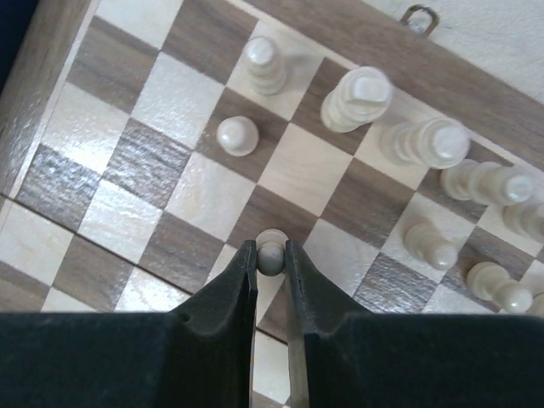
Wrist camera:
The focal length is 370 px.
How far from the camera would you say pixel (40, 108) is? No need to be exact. 0.16 metres
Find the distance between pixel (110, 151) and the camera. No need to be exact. 0.16 metres
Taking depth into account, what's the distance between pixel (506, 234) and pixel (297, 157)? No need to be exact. 0.10 metres
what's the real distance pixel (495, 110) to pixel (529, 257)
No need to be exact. 0.07 metres
